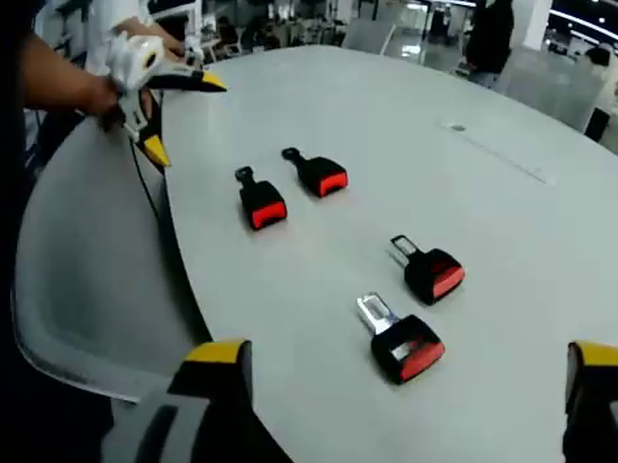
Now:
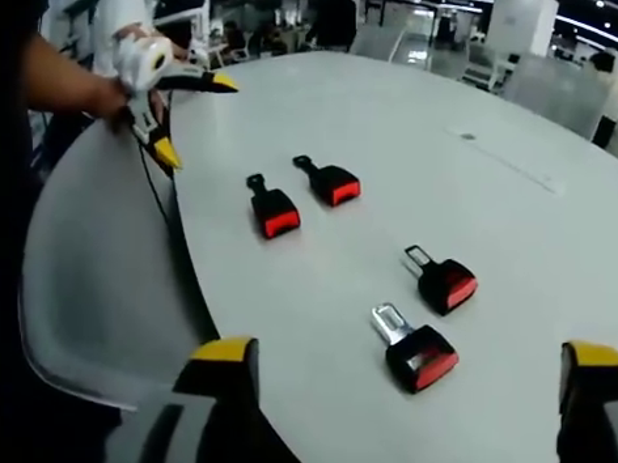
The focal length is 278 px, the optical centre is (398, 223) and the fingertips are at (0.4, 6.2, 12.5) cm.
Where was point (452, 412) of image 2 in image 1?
[440, 403]
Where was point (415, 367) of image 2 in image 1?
[399, 357]
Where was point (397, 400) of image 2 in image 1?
[383, 392]
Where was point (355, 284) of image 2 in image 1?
[342, 274]
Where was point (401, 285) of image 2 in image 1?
[387, 275]
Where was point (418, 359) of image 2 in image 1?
[403, 349]
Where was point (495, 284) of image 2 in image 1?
[483, 274]
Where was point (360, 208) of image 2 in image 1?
[348, 199]
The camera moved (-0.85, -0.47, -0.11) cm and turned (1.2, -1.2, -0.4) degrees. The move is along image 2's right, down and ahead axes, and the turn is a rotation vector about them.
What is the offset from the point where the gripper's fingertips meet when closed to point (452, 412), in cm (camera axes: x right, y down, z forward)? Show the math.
In image 1: (440, 403)
Lens distortion: too large to triangulate
Estimated depth ≈ 19.0 cm
Right of the camera ≈ 4.5 cm
Down from the camera ≈ 15.9 cm
Offset = (right, down, depth) − fingertips = (4.5, 15.9, 19.0) − (0.4, 6.2, 12.5) = (4.1, 9.7, 6.5) cm
Between the fingers? no
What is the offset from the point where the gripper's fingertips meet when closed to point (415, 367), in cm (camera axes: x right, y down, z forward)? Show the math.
In image 1: (399, 357)
Lens distortion: too large to triangulate
Estimated depth ≈ 19.5 cm
Right of the camera ≈ 1.3 cm
Down from the camera ≈ 11.3 cm
Offset = (right, down, depth) − fingertips = (1.3, 11.3, 19.5) − (0.4, 6.2, 12.5) = (0.9, 5.1, 7.0) cm
Between the fingers? no
